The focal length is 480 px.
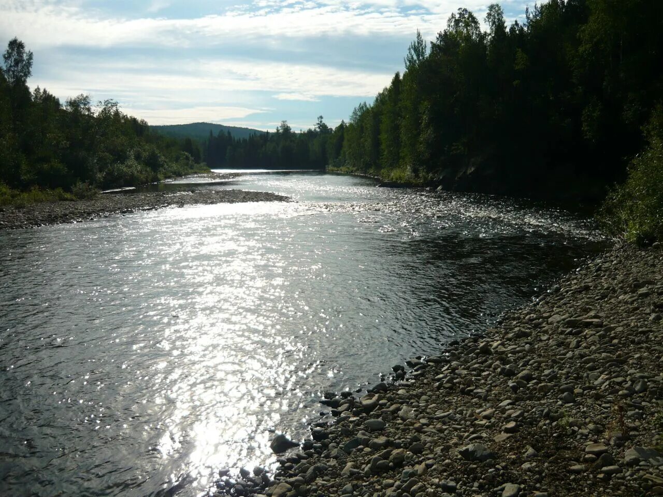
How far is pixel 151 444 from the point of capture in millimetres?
8789

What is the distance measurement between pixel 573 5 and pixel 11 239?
7243cm

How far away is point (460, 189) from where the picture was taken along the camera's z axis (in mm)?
62781

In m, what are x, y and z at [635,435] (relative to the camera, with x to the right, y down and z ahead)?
(4.33, 2.66, 6.79)

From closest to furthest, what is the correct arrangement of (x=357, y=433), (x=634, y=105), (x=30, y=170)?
1. (x=357, y=433)
2. (x=634, y=105)
3. (x=30, y=170)

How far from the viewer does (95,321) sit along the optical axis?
15.3 meters

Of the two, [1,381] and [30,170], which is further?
[30,170]

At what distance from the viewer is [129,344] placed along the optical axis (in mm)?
13500

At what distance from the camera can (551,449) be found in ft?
22.8

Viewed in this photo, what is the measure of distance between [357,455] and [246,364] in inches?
201

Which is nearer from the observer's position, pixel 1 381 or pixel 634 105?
pixel 1 381

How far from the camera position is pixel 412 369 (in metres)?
11.7

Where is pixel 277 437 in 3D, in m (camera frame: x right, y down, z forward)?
(-0.98, 3.45, 8.71)

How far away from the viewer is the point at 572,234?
28.8 metres

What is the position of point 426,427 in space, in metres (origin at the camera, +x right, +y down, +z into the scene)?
(1.65, 3.13, 8.34)

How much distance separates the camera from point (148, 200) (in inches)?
2131

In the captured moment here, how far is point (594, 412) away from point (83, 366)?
11336 mm

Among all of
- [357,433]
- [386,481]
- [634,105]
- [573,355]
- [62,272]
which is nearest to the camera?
[386,481]

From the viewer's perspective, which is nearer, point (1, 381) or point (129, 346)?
point (1, 381)

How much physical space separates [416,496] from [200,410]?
5296 mm

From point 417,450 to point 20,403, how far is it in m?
8.44

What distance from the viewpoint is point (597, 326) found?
11969 millimetres

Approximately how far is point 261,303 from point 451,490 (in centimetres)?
1185
